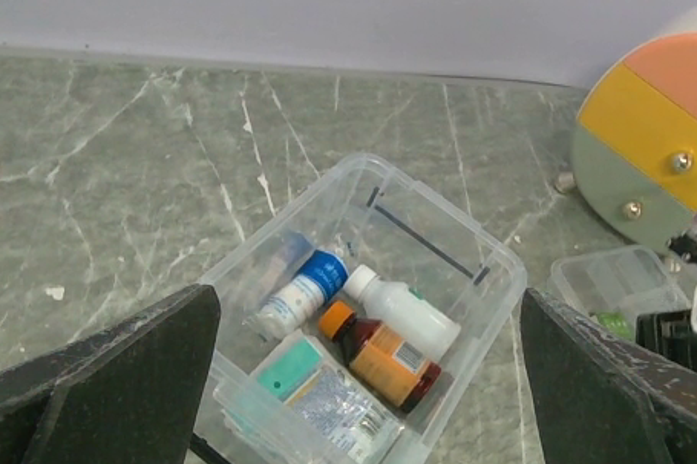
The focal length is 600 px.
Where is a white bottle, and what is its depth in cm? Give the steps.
Pixel: (389, 302)
Opposite edges: (351, 276), (449, 344)
Span in pixels = √((449 − 351)² + (344 − 276)²) = 119 px
True span ≈ 9.8 cm
Distance = focal length × true span / span in pixels = 600 × 9.8 / 119 = 49.4 cm
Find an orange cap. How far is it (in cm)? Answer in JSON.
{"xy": [339, 311], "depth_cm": 47.0}
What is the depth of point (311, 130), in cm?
64.4
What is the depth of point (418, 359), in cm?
46.2
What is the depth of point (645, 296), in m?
0.657
